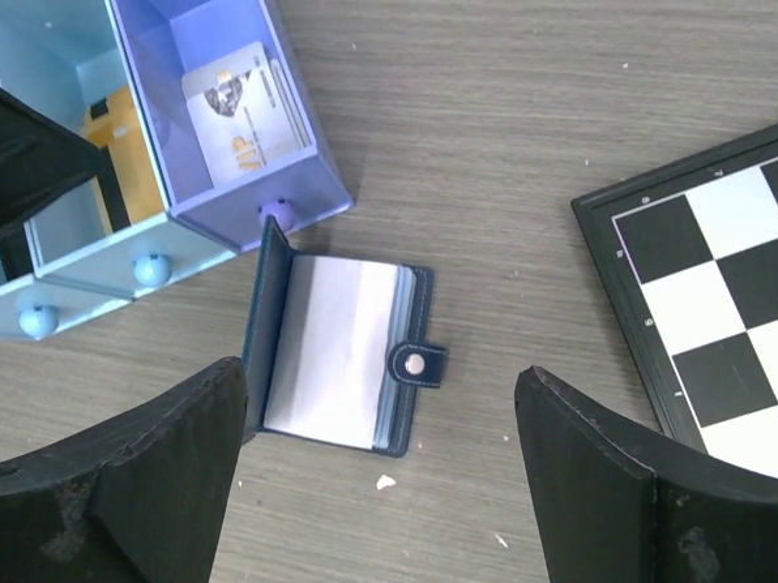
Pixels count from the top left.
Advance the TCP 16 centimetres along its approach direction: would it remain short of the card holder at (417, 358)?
Nope.
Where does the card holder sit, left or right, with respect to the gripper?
Right.
